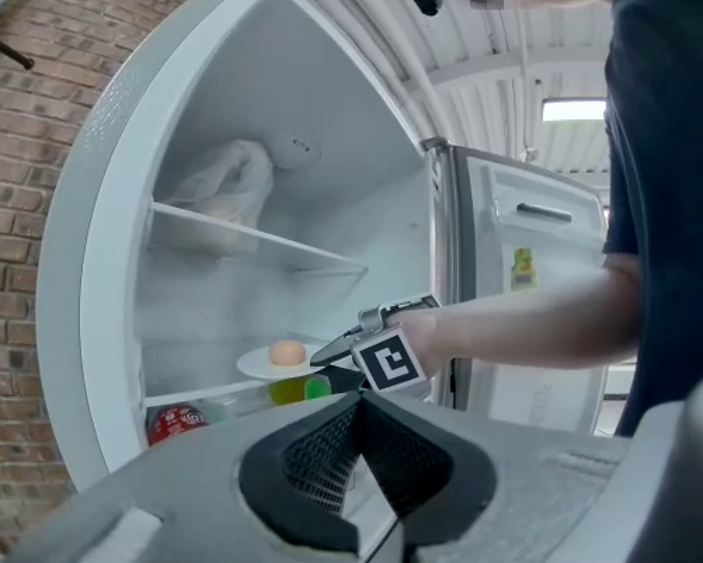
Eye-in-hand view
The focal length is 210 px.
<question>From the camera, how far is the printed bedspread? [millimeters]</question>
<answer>I can't spot any printed bedspread.</answer>
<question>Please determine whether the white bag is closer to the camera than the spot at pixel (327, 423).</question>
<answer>No</answer>
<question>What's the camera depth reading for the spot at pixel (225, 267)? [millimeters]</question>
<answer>It's 494 mm away.</answer>
